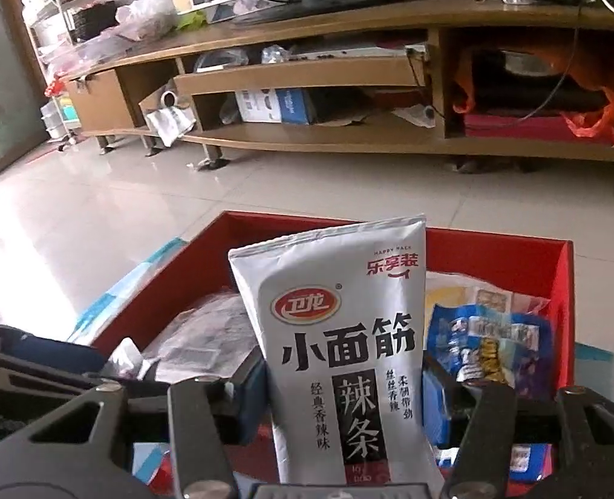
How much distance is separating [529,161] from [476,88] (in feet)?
0.79

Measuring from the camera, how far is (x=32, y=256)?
123.9 centimetres

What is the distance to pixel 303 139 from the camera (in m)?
1.04

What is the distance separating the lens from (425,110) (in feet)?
3.10

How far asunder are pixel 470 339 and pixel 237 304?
0.15 meters

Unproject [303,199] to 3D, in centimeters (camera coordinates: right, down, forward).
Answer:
(-0.8, -11.5, 104.9)

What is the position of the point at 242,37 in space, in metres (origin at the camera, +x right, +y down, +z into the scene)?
(-0.151, -0.473, 0.927)

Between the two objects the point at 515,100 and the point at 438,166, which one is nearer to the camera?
the point at 515,100

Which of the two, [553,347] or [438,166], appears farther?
[438,166]

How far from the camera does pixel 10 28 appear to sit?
83.85 inches

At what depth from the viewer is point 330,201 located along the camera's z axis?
101.4 centimetres

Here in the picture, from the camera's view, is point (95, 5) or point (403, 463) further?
point (95, 5)

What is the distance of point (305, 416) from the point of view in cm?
12.7

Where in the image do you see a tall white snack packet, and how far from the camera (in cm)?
(342, 348), 13.2 cm

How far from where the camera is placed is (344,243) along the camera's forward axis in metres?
0.14

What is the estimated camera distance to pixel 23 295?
1059mm

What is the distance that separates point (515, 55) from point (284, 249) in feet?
2.71

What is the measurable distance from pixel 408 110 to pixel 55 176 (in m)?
1.60
